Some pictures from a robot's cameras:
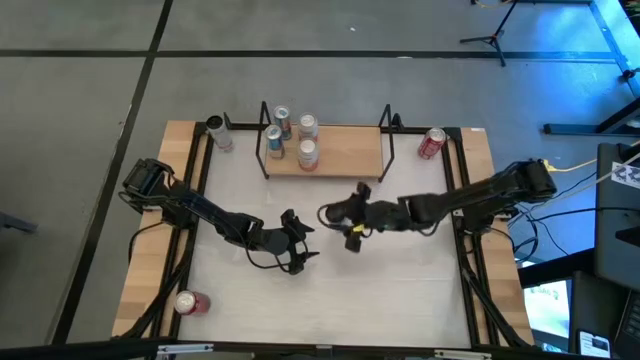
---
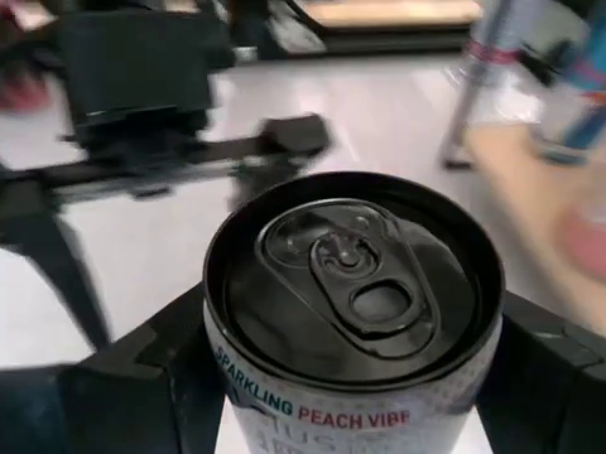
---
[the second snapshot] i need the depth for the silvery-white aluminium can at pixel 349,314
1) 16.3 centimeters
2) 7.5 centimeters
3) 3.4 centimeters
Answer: 2)
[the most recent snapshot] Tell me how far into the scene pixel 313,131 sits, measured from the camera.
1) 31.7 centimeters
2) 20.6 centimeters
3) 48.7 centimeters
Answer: 2)
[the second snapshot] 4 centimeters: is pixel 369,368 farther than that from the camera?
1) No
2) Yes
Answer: 2)
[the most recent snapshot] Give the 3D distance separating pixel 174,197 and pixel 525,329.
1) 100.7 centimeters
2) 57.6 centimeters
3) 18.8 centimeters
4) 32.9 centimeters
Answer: 4)
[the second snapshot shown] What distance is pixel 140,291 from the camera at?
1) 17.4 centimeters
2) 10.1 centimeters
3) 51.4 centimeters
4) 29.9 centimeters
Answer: 4)
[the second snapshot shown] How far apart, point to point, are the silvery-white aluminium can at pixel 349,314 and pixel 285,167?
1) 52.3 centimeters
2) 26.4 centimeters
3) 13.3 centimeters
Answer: 3)
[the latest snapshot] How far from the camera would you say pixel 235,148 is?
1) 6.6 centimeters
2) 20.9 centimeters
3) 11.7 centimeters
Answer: 2)
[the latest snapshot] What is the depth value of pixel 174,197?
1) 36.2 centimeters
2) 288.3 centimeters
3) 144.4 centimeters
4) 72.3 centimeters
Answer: 1)
